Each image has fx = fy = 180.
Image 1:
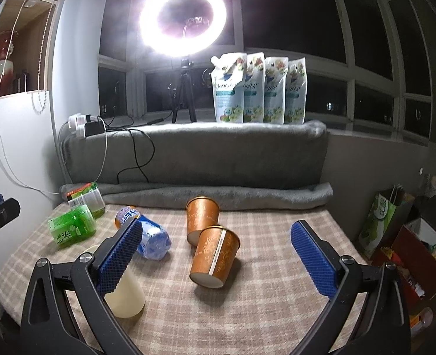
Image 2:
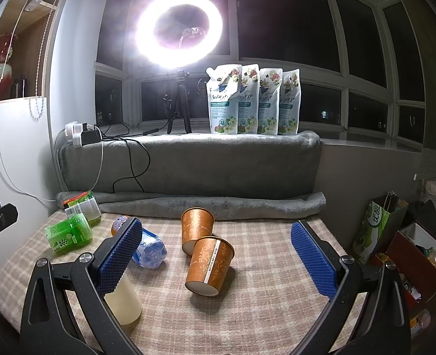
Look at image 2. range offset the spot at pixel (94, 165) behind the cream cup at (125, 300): 11 inches
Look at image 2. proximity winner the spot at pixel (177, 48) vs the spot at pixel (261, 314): The spot at pixel (261, 314)
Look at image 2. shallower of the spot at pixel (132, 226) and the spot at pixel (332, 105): The spot at pixel (132, 226)
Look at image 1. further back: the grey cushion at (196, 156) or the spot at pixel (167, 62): The spot at pixel (167, 62)
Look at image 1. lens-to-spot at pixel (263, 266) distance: 11 inches
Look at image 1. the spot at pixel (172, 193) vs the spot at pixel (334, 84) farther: The spot at pixel (334, 84)
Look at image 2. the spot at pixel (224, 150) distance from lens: 17 inches
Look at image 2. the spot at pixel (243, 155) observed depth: 17 inches
